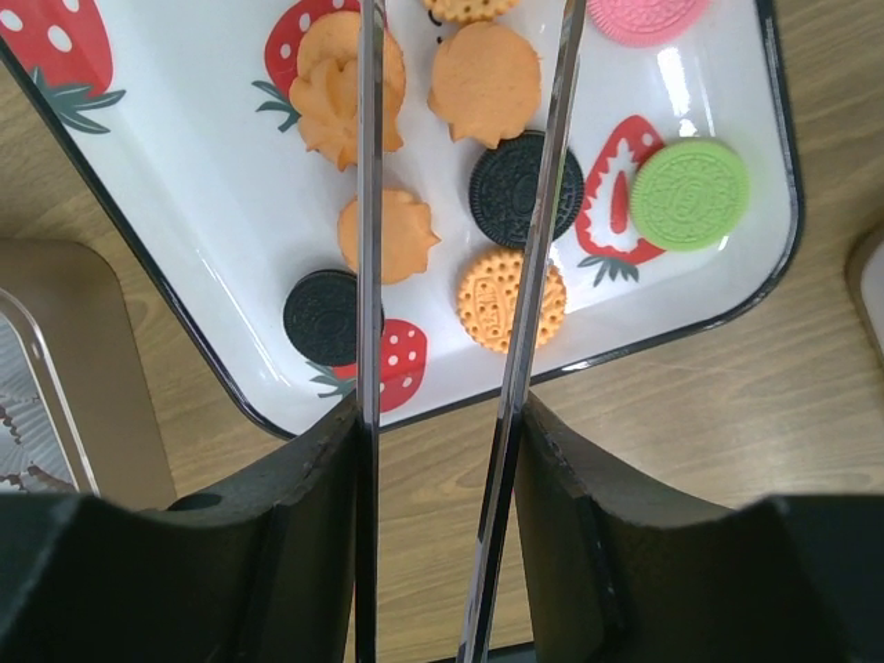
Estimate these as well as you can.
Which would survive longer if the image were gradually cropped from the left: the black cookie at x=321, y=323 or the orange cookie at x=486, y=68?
the orange cookie
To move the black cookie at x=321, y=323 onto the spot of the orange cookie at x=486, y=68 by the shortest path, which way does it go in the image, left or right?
right
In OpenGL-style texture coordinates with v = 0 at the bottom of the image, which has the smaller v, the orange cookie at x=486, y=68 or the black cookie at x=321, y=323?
the black cookie
